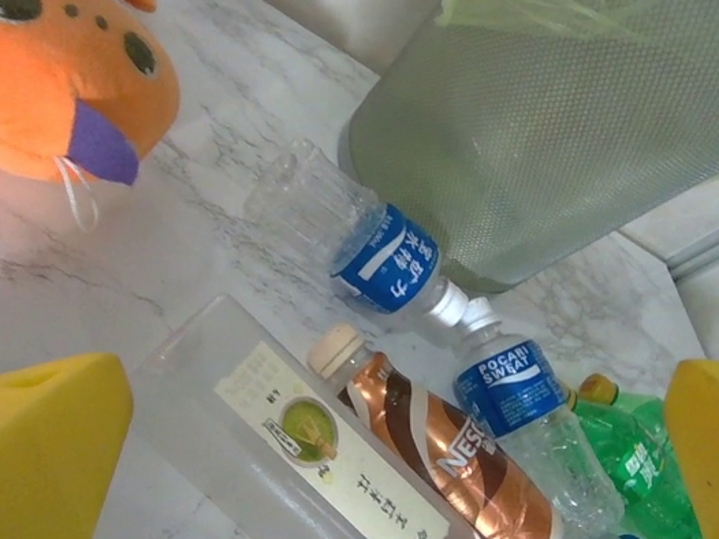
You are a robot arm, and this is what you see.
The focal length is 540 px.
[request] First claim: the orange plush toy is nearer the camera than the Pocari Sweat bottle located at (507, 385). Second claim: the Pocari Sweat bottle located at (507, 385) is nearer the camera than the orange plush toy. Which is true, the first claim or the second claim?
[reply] The first claim
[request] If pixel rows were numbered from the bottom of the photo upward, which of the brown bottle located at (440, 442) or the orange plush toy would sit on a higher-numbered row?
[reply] The orange plush toy
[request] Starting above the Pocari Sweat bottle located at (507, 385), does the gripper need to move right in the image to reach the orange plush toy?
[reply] No
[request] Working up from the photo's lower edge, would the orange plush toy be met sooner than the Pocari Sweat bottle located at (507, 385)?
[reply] No
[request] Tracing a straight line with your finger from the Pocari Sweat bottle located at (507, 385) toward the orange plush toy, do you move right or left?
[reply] Left
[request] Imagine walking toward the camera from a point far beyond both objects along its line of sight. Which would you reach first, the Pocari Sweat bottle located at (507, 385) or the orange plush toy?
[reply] The Pocari Sweat bottle
